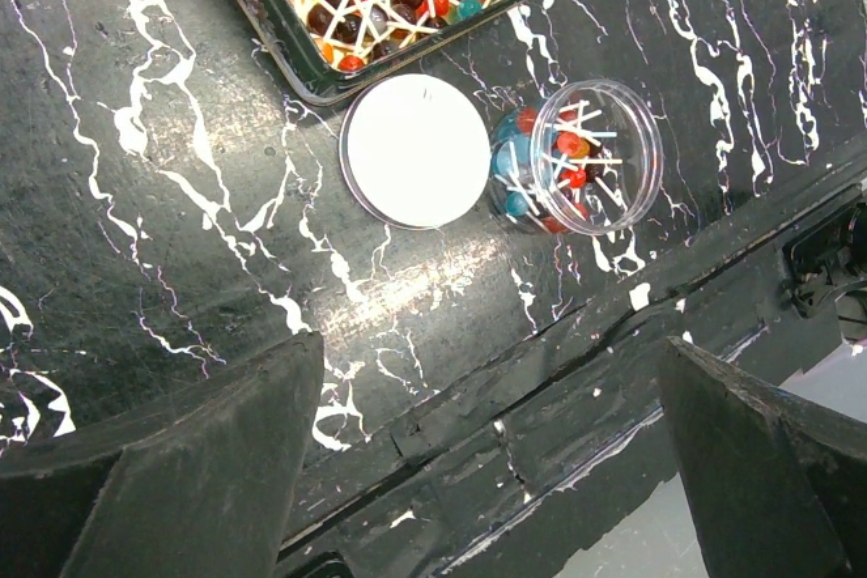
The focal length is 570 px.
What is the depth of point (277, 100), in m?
0.279
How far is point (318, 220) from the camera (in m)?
0.291
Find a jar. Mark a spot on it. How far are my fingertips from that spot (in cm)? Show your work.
Where the fingertips would meet: pixel (488, 346), depth ~ 14.9 cm
Jar: pixel (578, 156), depth ~ 34.5 cm
Ahead = object depth - fingertip depth = 34.5 - 14.9 = 19.6 cm
Right of the fingertips ~ 5.2 cm
Down from the fingertips ~ -9.2 cm
Straight-line distance = sqrt(ahead**2 + right**2 + down**2) = sqrt(19.6**2 + 5.2**2 + (-9.2)**2) = 22.3 cm
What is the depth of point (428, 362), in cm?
32.5
